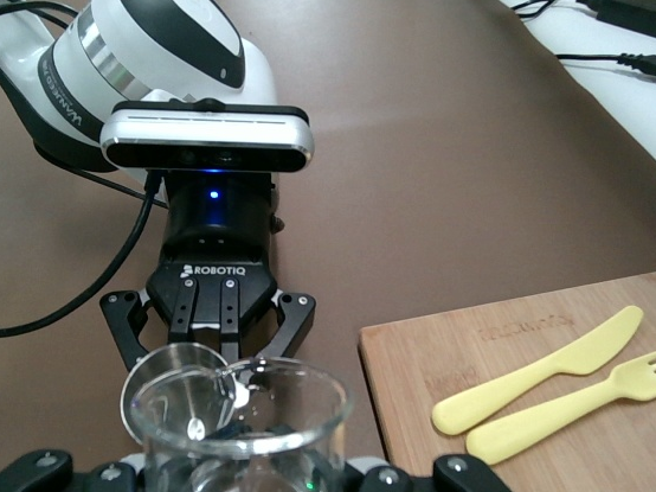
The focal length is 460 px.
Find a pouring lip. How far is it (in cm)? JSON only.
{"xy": [235, 448], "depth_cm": 10.2}
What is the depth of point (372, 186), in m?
0.473
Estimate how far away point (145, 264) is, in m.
0.442
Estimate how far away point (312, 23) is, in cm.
74.5
